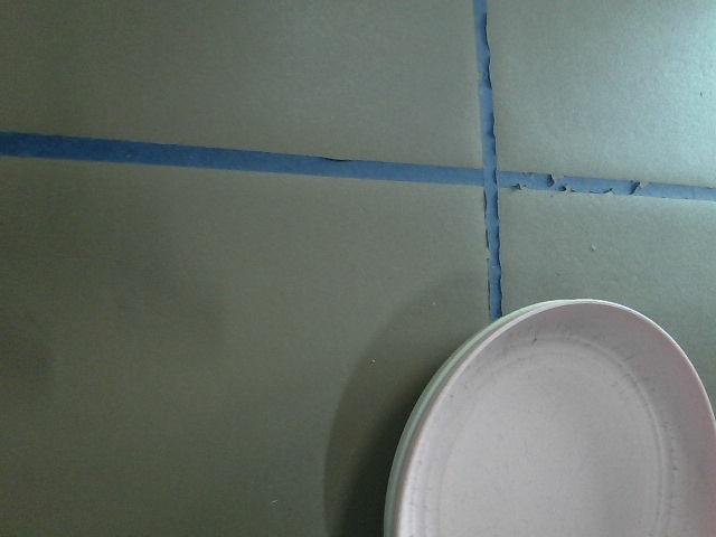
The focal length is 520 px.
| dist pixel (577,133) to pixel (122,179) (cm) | 27.0 |
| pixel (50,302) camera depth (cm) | 21.3 |
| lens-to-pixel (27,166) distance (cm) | 21.1 |
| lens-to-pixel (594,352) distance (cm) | 30.3 |
